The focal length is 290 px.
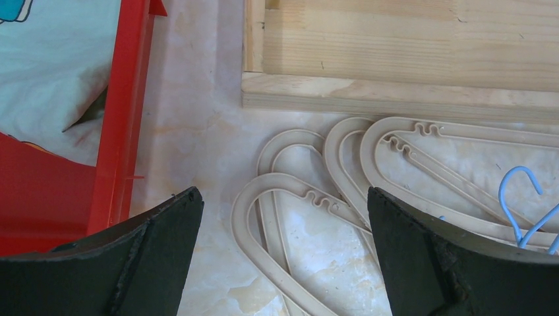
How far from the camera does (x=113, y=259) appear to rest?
73 millimetres

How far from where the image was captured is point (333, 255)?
26.3 centimetres

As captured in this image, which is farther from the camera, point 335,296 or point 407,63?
point 407,63

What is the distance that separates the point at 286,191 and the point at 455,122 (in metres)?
0.190

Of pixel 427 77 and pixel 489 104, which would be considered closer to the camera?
pixel 489 104

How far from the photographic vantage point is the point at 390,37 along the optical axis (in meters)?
0.282

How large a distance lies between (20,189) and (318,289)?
268mm

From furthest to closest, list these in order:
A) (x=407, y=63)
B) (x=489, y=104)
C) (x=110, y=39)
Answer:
(x=407, y=63)
(x=489, y=104)
(x=110, y=39)

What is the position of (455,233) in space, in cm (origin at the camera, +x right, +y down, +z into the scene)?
(5.2, 2.3, 8.6)

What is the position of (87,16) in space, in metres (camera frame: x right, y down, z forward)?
(-0.156, -0.112, 0.222)

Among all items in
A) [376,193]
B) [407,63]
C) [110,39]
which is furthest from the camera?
[407,63]

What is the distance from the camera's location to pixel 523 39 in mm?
301

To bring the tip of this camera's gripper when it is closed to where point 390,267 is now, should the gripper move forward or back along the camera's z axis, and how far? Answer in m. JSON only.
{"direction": "back", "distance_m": 0.032}

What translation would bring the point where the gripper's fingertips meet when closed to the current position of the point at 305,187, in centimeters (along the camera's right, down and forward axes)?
(1.9, 0.8, 11.0)

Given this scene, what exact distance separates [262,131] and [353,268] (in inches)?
6.02

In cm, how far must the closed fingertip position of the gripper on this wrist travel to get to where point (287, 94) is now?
9.6

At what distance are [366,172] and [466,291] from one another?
19.2 centimetres

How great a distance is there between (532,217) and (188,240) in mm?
344

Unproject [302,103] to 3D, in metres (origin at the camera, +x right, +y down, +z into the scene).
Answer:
(0.015, -0.046, 0.239)

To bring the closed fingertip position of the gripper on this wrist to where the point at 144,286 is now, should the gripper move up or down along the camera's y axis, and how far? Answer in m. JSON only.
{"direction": "down", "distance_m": 0.022}

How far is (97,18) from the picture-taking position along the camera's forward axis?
22.1 centimetres

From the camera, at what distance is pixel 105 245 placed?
0.076 meters

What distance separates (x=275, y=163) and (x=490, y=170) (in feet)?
0.731

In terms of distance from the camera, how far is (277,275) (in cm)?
23.9

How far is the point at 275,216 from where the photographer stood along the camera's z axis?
259mm

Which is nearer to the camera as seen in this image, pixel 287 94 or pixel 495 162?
pixel 287 94

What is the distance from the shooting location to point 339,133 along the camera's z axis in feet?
0.872
